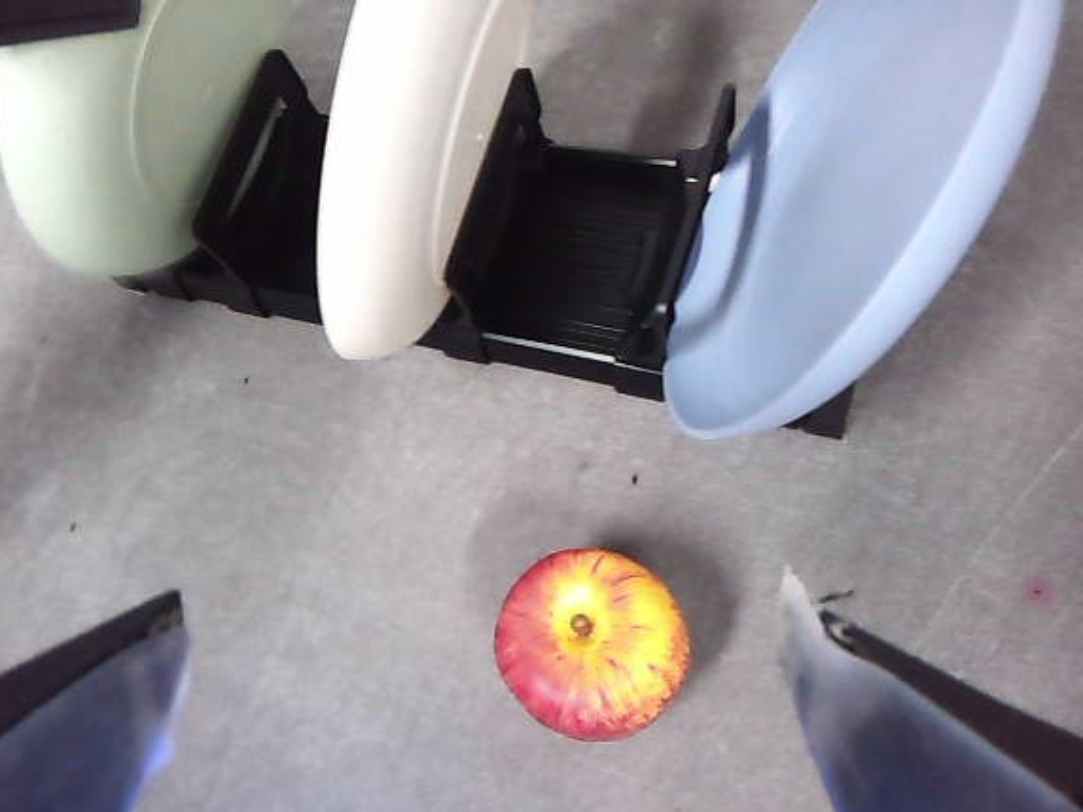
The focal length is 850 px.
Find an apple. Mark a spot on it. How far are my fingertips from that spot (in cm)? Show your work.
Where the fingertips would meet: at (491, 616), depth ~ 13.4 cm
Apple: at (591, 642), depth ~ 30.8 cm
Ahead = object depth - fingertip depth = 30.8 - 13.4 = 17.4 cm
Right of the fingertips ~ 3.6 cm
Down from the fingertips ~ 4.3 cm
Straight-line distance = sqrt(ahead**2 + right**2 + down**2) = sqrt(17.4**2 + 3.6**2 + 4.3**2) = 18.3 cm
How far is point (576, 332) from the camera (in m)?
0.407
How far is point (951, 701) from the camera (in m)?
0.085
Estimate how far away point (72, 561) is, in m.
0.455
